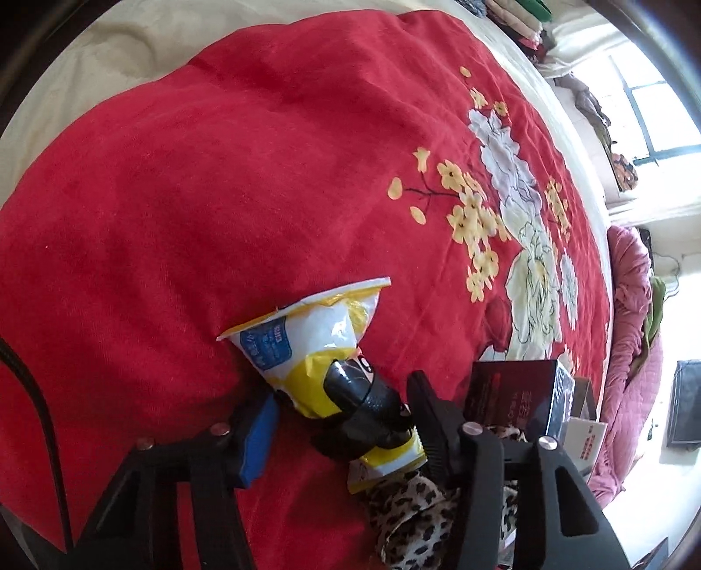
[request] distance camera the white-and-yellow plastic bag at pixel (x=324, y=346)
[reply] 0.089 m
[request] What's the camera's distance to the dark blue box at pixel (x=521, y=394)?
[reply] 0.145 m
[request] Give me the depth of the spot at (x=191, y=406).
[reply] 0.086 m
[request] What's the distance between the red floral blanket at pixel (x=218, y=175) and the spot at (x=171, y=137)?
[reply] 0.033 m
[request] Need depth of the leopard-print cloth at pixel (x=412, y=508) from the camera.
[reply] 0.087 m
[request] Which one is farther, camera-wise: the red floral blanket at pixel (x=218, y=175) or the spot at (x=344, y=170)?
[reply] the spot at (x=344, y=170)
